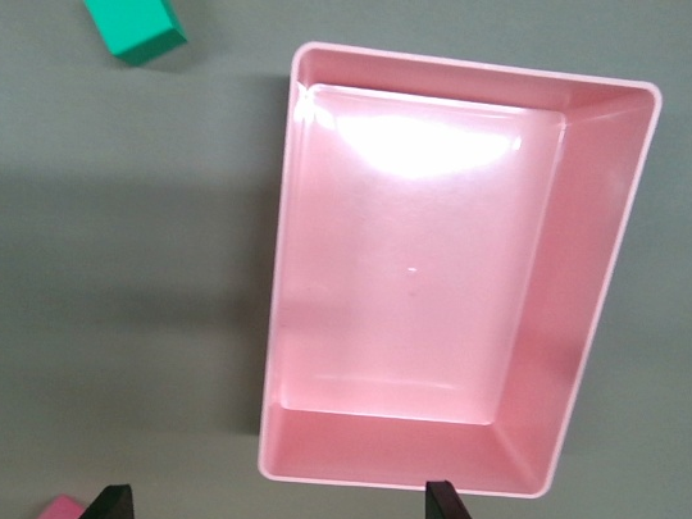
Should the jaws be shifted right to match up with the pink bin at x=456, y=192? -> Yes
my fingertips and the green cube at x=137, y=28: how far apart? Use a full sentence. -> The gap from the gripper tips to the green cube at x=137, y=28 is around 0.330 meters.
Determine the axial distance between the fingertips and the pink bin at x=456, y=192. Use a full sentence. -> The fingertips would draw even with the pink bin at x=456, y=192 after a forward move of 0.278 meters.
